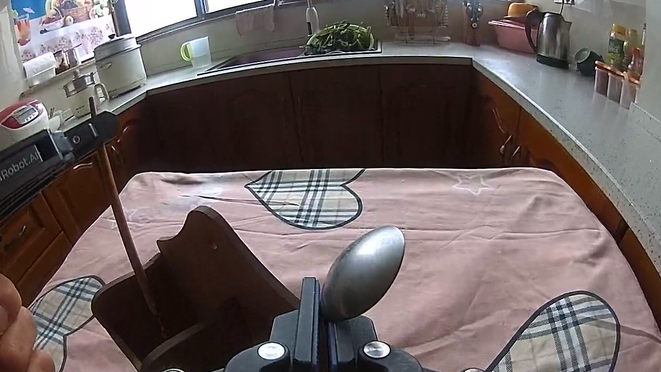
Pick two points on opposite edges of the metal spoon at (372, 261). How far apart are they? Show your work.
Actual span ≈ 3.9 cm
Opposite edges: (325, 318), (399, 230)
Span in pixels = sqrt((399 - 325)^2 + (318 - 230)^2) = 115 px
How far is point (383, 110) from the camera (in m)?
1.208
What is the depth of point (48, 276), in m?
0.818
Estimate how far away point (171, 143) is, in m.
1.451
